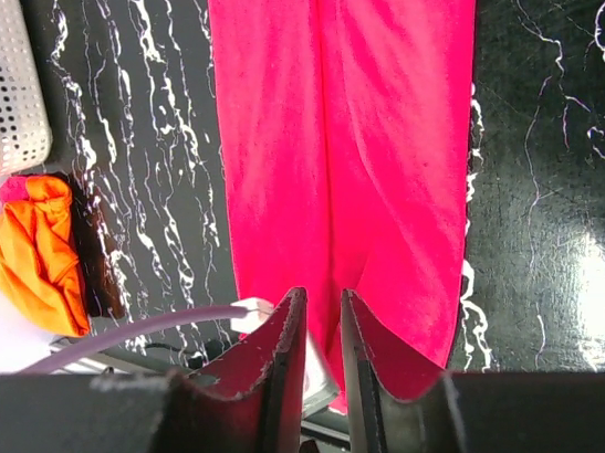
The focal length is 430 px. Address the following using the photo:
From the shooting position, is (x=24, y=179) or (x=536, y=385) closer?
(x=536, y=385)

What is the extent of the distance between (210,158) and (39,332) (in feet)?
1.911

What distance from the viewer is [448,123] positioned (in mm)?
303

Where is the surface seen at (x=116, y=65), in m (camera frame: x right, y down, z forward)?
(-0.208, -0.181, 0.501)

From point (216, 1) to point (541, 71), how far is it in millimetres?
277

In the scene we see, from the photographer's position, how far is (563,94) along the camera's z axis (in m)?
0.263

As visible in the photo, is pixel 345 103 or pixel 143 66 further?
pixel 143 66

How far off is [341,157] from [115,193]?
34.1 cm

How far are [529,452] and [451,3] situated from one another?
31.2 centimetres

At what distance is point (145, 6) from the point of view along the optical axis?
45.3cm

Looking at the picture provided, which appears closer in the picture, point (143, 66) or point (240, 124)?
point (240, 124)

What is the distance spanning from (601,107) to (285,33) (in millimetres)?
235

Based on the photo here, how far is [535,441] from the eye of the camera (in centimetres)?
2.9

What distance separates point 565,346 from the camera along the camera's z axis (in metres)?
0.297

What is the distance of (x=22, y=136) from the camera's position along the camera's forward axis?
0.570 metres

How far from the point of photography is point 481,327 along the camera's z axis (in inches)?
13.01

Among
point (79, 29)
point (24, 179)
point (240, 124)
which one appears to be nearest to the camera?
point (240, 124)

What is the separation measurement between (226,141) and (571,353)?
0.344 m

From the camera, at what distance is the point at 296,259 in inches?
16.06

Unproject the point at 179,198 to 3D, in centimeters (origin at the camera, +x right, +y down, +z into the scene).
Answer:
(-13.8, -3.1, 49.7)

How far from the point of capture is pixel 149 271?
567 mm

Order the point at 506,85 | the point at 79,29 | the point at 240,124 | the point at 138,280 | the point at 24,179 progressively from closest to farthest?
the point at 506,85 < the point at 240,124 < the point at 79,29 < the point at 138,280 < the point at 24,179

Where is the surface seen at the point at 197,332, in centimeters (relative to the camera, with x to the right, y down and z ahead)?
(-13.1, 13.2, 54.3)
